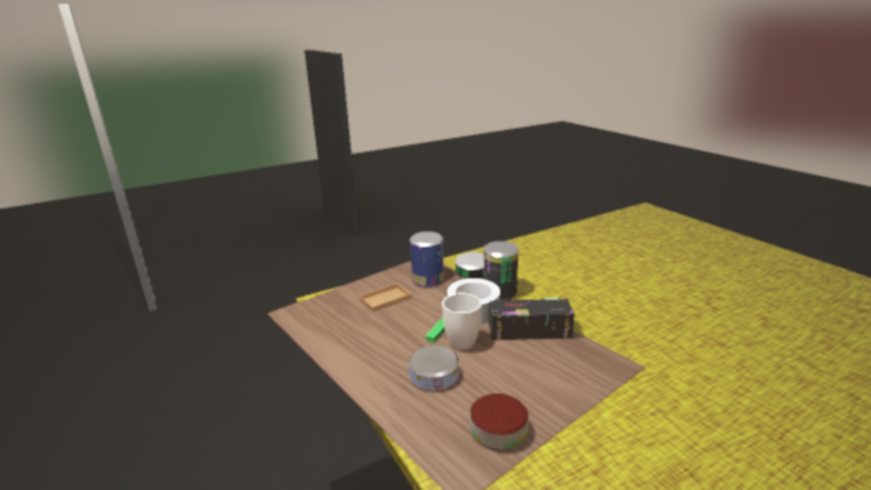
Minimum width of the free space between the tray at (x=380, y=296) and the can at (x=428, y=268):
3.7 cm
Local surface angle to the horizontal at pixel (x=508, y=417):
0°
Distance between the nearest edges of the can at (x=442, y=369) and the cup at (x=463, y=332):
3.3 cm
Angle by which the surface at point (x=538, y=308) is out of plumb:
88°
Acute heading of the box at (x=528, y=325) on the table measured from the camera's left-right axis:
0°
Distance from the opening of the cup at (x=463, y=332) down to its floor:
8.4 cm
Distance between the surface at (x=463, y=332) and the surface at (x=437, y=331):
8.0 cm
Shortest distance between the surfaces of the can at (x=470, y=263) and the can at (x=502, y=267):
3.4 cm
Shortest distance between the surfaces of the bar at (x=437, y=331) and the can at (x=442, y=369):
5.3 cm
